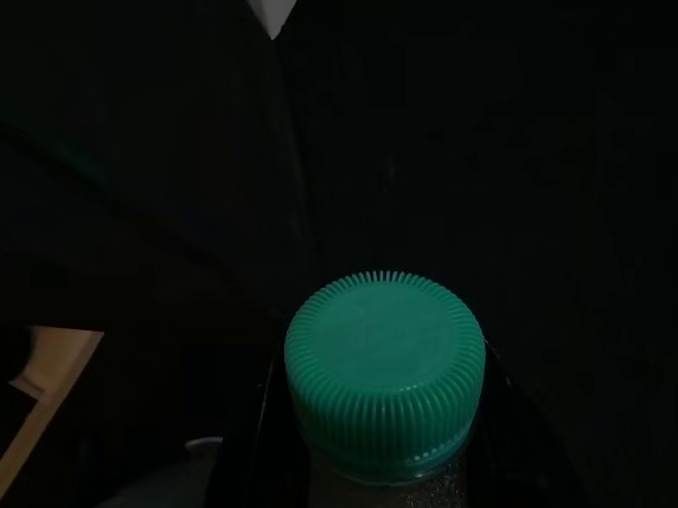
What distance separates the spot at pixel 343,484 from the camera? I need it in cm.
Around 7.7 centimetres
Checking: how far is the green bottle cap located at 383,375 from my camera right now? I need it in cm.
Around 6.8 centimetres
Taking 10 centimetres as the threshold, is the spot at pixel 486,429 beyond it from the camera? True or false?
False
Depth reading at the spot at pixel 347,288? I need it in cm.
Around 8.3 centimetres
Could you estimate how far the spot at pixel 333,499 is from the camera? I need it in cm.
Around 7.8 centimetres
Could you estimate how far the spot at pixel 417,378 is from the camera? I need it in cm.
Around 6.8 centimetres
